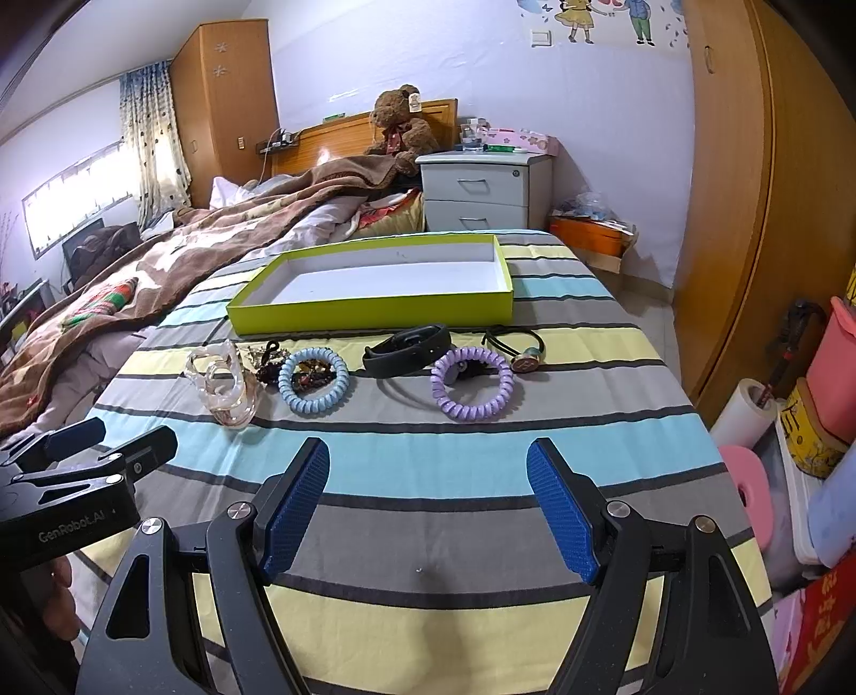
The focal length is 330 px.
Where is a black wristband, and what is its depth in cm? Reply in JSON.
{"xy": [408, 350], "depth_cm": 19.7}
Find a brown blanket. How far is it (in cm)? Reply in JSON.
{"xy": [159, 290], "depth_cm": 60.8}
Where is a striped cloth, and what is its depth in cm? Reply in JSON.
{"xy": [429, 578], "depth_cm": 12.6}
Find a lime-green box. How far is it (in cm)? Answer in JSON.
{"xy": [405, 280], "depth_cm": 35.4}
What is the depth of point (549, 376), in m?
0.22
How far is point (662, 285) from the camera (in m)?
1.18
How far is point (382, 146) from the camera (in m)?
1.17
